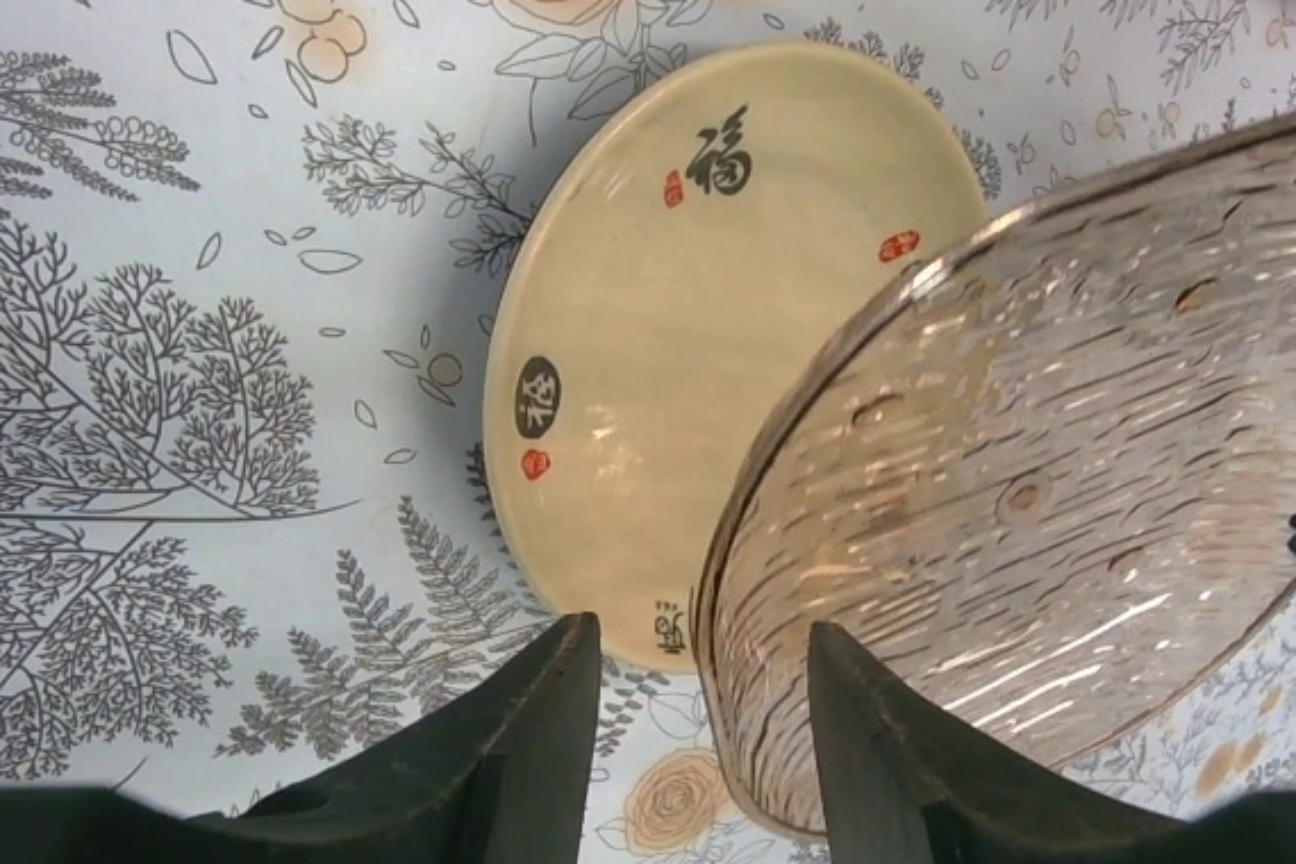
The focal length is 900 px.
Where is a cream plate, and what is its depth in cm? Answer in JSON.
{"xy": [781, 176], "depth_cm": 20.8}
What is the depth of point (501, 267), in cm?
19.2
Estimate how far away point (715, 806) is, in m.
0.298
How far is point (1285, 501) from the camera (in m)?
0.184
